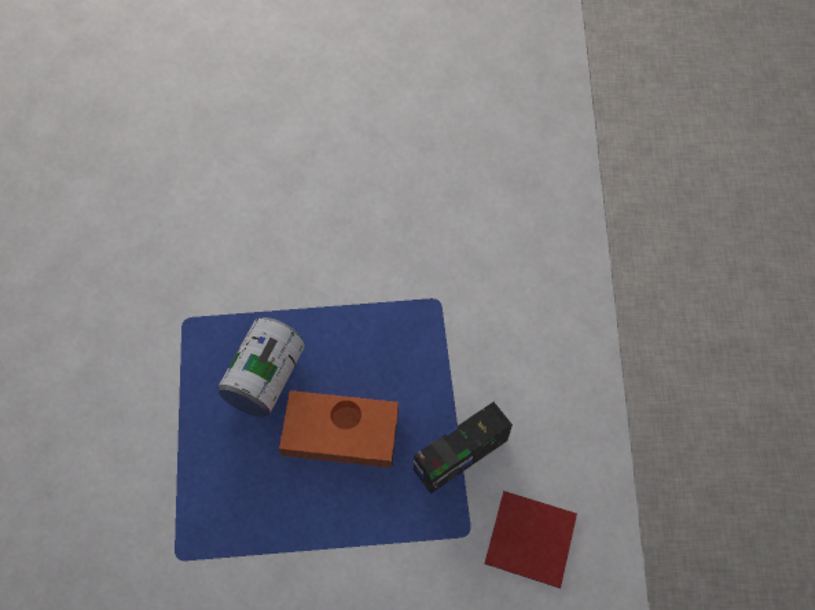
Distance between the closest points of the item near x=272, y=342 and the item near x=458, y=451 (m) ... 0.191
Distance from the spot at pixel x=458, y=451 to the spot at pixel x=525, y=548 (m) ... 0.141
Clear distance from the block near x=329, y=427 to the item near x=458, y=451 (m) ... 0.027
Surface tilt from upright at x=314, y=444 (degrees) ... 89
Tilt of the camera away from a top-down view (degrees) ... 28
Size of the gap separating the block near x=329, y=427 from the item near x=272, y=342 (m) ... 0.009
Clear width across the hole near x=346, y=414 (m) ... 0.039
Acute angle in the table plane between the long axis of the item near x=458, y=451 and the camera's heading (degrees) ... 53
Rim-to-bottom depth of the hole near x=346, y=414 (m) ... 0.022
